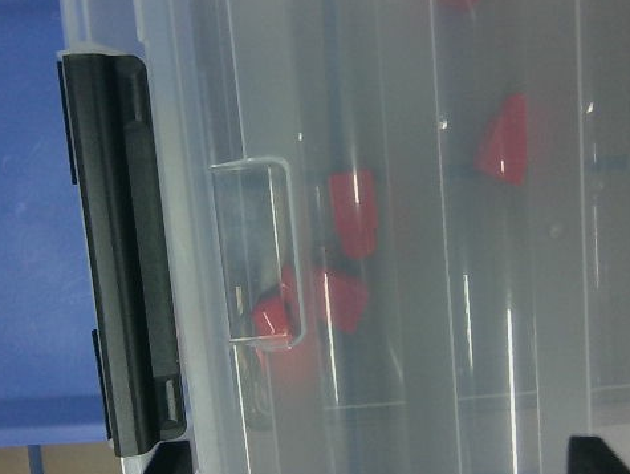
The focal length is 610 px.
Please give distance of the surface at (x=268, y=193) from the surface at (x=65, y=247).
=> 14.8 cm
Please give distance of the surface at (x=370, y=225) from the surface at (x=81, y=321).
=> 21.8 cm
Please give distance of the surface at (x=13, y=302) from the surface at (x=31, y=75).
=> 15.9 cm
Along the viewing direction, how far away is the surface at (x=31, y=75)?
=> 41.9 cm
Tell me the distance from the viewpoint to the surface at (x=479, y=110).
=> 41.6 cm
